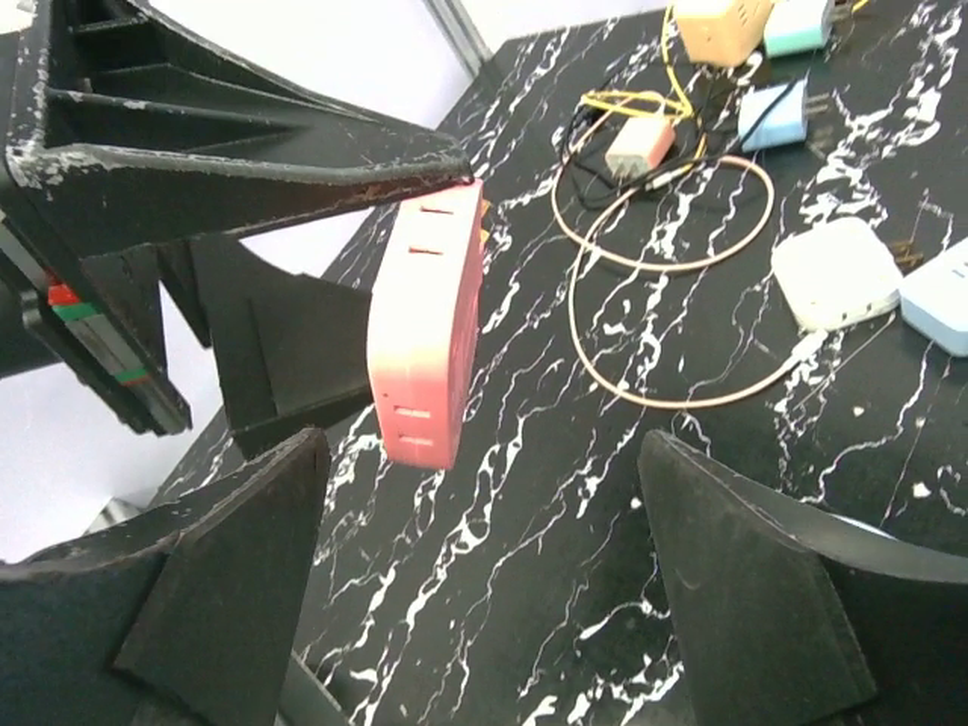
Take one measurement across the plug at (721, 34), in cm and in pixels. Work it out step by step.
Actual size ≈ 6.8 cm
Edge pixels: (679, 34), (763, 34)
Size in pixels = 763 - 679 = 84 px
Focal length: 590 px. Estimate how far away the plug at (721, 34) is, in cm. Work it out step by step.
Distance from the camera = focal length * actual size / size in pixels = 590 * 6.8 / 84 = 47.8 cm
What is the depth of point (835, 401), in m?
0.315
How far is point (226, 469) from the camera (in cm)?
57.2
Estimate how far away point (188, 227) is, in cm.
11.5
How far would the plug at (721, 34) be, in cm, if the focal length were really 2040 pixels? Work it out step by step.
Distance from the camera = focal length * actual size / size in pixels = 2040 * 6.8 / 84 = 165.1 cm
